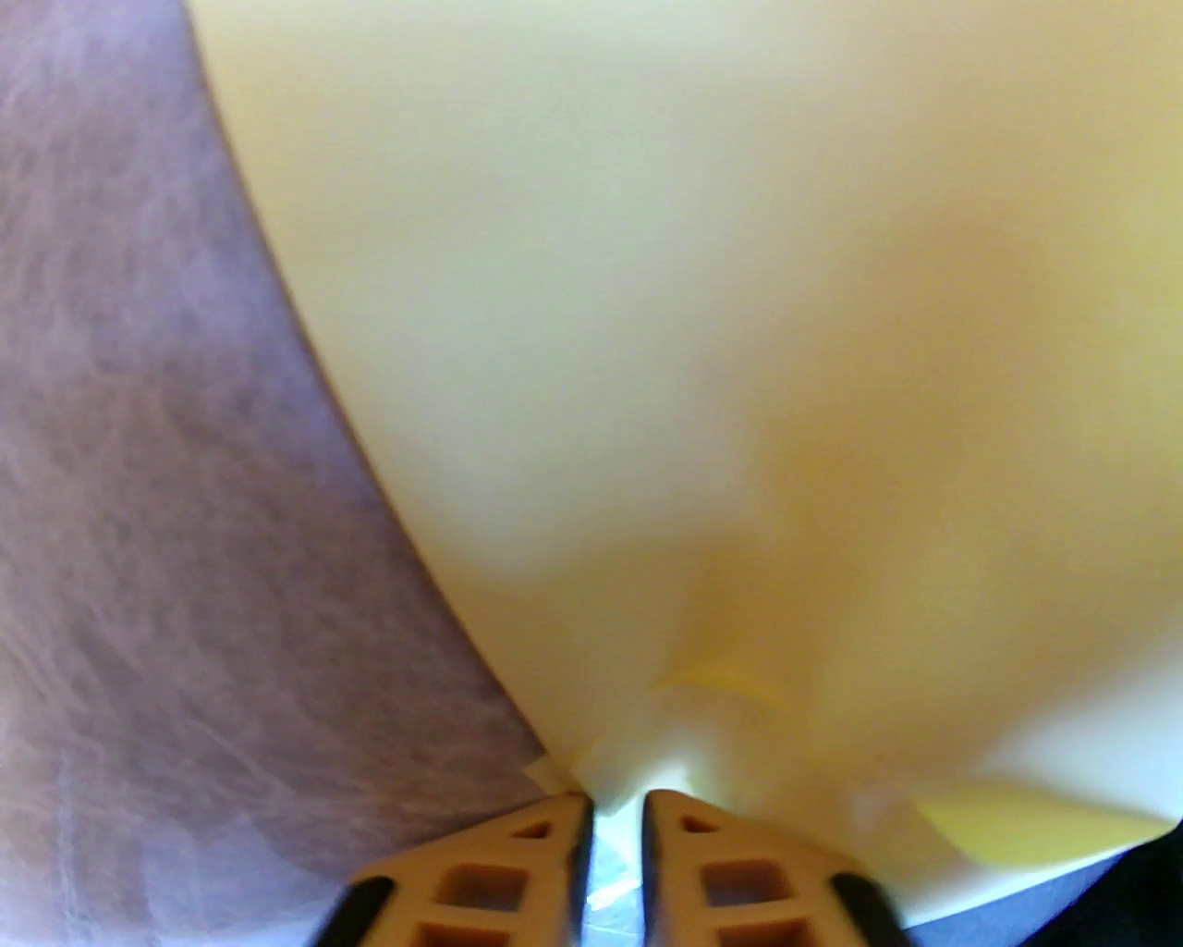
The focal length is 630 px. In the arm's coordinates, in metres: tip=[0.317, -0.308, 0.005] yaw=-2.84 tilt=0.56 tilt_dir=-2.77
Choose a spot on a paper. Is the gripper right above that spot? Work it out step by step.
Paper: at (750, 350)
Where the gripper would land: (560, 782)
Gap right in the picture ≈ 0.009 m
Gap up in the picture ≈ 0.069 m
Picture right, in the arm's axes = (cos(yaw), sin(yaw)) = (cos(-2.84), sin(-2.84)) = (-0.955, -0.297)
Picture up, in the arm's axes = (-sin(yaw), cos(yaw)) = (0.297, -0.955)
Move = gap right × picture right + gap up × picture up = 0.009 × (-0.955, -0.297) + 0.069 × (0.297, -0.955) = (0.012, -0.069) m
Goal = tip + move = (0.317, -0.308) + (0.012, -0.069) = (0.329, -0.377) m
Distance to move = √(0.012² + (-0.069)²) = 0.070 m
Lined up (within 0.02 m)? 0.070 ≥ 0.02, so no
